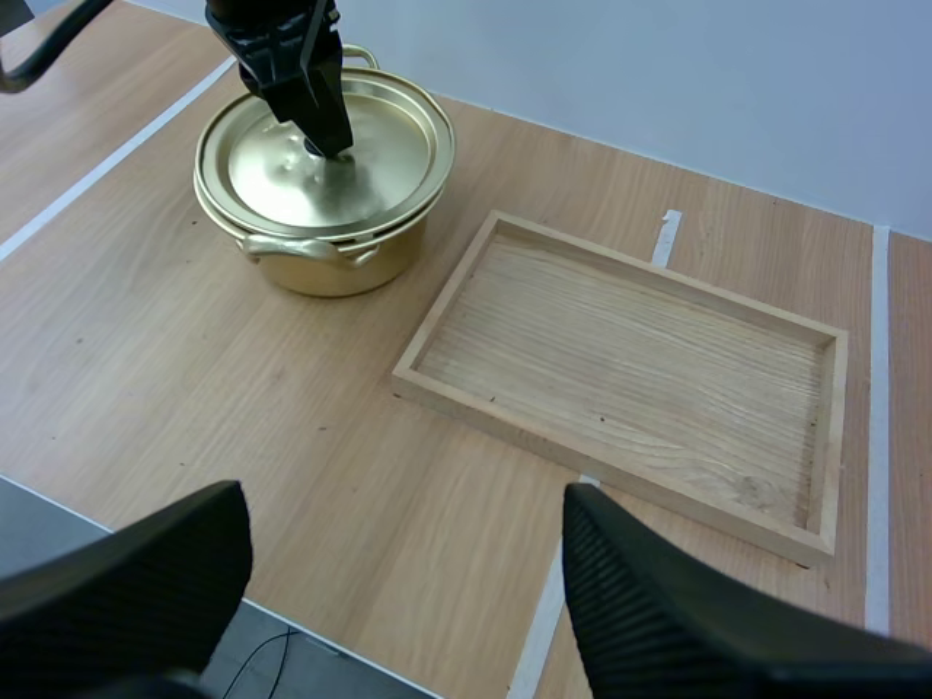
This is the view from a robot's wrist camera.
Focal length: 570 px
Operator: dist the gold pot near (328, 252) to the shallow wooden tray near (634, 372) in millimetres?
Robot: 204 millimeters.
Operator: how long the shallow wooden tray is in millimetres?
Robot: 259 millimeters.
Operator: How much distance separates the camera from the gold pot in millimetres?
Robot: 312 millimeters.
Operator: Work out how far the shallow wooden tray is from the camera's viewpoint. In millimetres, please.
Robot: 367 millimeters.
